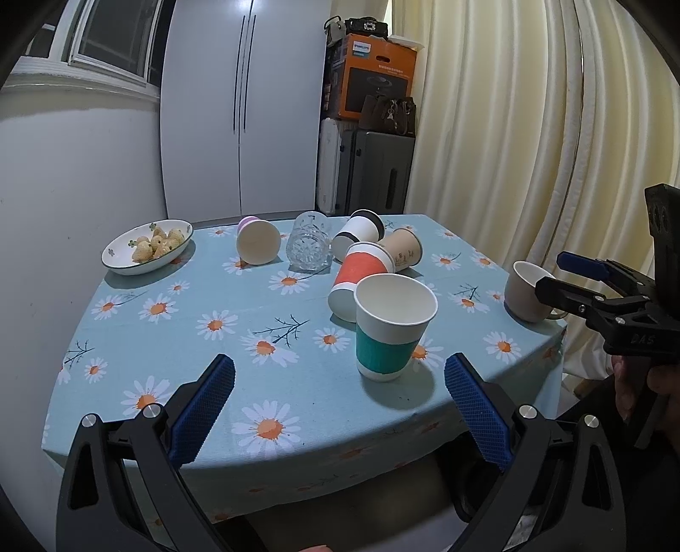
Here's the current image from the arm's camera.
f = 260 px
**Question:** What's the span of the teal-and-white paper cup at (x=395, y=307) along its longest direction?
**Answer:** Approximately 103 millimeters

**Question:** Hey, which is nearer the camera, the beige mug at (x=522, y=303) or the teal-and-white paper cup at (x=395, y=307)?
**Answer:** The teal-and-white paper cup

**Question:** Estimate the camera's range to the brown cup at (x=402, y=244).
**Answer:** Approximately 405 millimeters

